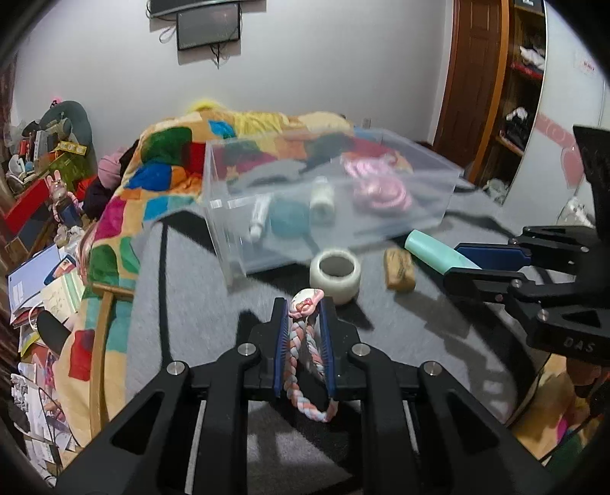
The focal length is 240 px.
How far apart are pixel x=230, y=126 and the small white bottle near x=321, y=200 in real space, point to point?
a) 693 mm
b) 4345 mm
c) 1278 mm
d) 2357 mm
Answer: a) 693 mm
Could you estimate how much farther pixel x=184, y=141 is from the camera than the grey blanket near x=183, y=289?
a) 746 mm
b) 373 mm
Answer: b) 373 mm
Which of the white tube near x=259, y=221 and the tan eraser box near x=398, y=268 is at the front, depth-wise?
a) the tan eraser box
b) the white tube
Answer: b) the white tube
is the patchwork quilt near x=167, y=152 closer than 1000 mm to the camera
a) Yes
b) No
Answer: a) Yes
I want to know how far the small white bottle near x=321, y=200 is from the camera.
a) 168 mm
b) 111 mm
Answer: a) 168 mm
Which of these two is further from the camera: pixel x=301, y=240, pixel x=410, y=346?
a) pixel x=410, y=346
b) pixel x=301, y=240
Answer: b) pixel x=301, y=240
